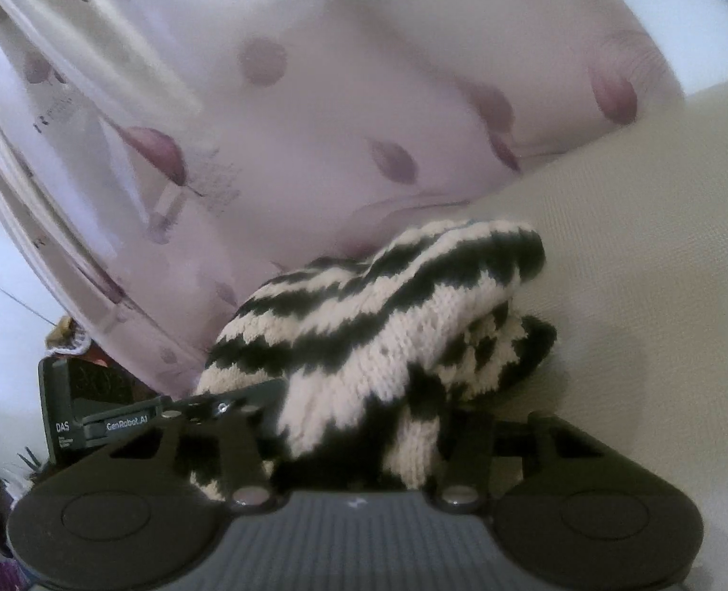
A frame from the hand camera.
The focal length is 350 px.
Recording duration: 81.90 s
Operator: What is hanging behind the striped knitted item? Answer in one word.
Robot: Curtain
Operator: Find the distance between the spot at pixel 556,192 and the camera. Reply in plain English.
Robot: The spot at pixel 556,192 is at a depth of 0.298 metres.
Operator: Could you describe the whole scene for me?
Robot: A dark gripper is at the bottom of the view, with a dark-and-cream striped knitted item between its jaws. A beige textured surface is on the right, and a pale pinkish curtain printed with petal-like shapes hangs behind. The view is tilted.
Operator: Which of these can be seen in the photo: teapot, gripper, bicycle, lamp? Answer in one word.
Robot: Gripper
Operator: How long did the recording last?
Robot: The recording lasted 81.90 s.
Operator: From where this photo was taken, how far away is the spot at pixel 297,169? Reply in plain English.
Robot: The z-distance from the camera to the spot at pixel 297,169 is 0.504 metres.
